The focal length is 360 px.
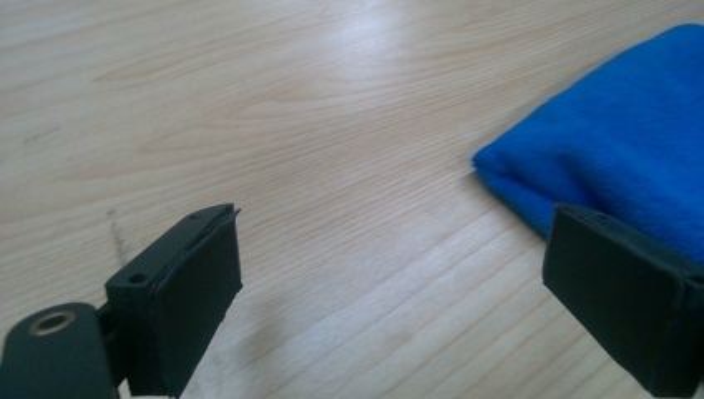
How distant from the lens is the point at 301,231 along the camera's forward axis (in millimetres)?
141

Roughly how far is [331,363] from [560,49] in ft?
0.699

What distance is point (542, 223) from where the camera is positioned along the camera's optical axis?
0.459ft

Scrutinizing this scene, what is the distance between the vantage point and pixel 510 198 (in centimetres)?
14.5

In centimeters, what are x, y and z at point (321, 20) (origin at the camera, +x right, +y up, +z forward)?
(-1.9, 10.6, 21.2)

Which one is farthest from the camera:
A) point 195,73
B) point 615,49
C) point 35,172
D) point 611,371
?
point 615,49

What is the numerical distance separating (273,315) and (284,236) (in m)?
0.030

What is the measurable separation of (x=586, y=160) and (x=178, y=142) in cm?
16.6

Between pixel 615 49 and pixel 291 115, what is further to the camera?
pixel 615 49

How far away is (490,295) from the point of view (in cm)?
13.2

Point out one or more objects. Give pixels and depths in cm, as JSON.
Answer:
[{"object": "cloth", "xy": [616, 167], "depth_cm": 12.7}]

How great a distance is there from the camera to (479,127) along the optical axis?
0.175 meters

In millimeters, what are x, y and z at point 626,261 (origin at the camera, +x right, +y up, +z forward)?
(54, -12, 70)

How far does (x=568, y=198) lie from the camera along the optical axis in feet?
0.442

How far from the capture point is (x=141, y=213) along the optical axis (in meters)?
0.142

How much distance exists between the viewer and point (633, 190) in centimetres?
12.2

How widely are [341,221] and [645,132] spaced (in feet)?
0.442

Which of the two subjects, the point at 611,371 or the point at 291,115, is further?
the point at 291,115
